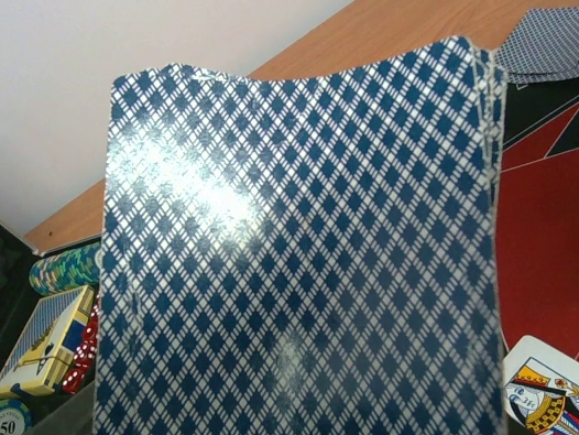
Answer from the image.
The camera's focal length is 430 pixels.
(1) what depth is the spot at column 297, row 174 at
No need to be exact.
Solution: 3in.
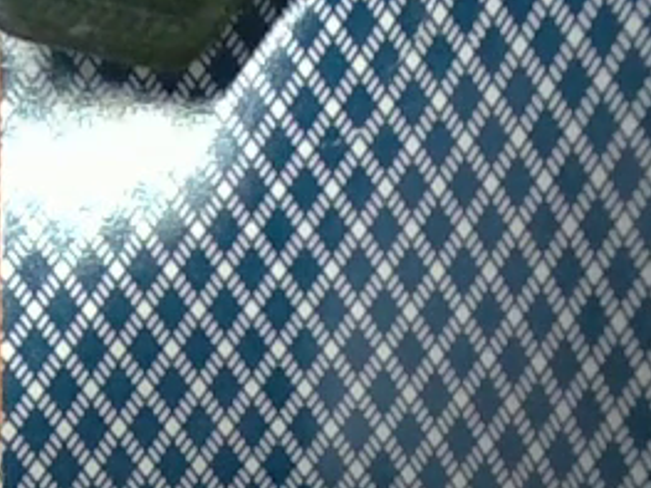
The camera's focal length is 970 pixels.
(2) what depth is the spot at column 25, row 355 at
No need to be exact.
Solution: 3in.
